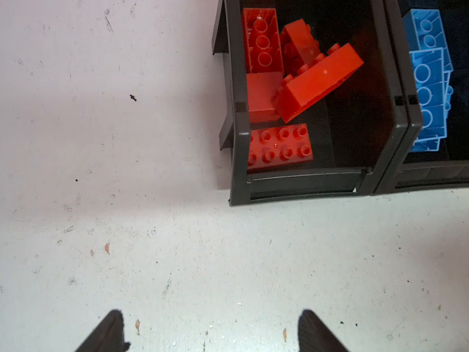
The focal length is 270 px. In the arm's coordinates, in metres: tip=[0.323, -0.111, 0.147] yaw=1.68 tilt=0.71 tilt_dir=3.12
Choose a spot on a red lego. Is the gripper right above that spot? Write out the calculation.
Red lego: pixel (303, 90)
Spot straight below the gripper: (189, 280)
Offset right in the image: about 0.078 m
Offset up in the image: about 0.129 m
Image right, in the arm's axes = (cos(yaw), sin(yaw)) = (cos(1.68), sin(1.68)) = (-0.109, 0.994)
Image up, in the arm's axes = (-sin(yaw), cos(yaw)) = (-0.994, -0.109)
Move = offset right * image right + offset up * image up = 0.078 * (-0.109, 0.994) + 0.129 * (-0.994, -0.109) = (-0.137, 0.063) m
Target = tip + move = (0.323, -0.111) + (-0.137, 0.063) = (0.186, -0.048) m
Distance to move = sqrt((-0.137)^2 + 0.063^2) = 0.151 m
Lined up (within 0.02 m)? 0.151 >= 0.02, so no
